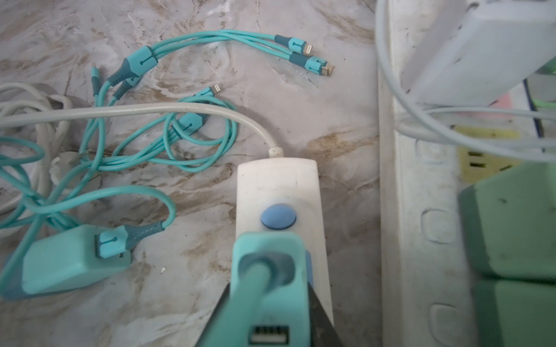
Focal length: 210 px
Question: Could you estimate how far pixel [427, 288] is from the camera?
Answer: ~10.4 cm

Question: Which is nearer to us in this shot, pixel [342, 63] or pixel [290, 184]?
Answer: pixel [290, 184]

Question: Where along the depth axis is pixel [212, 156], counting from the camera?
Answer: ~16.2 cm

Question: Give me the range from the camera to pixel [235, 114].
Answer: ~16.1 cm

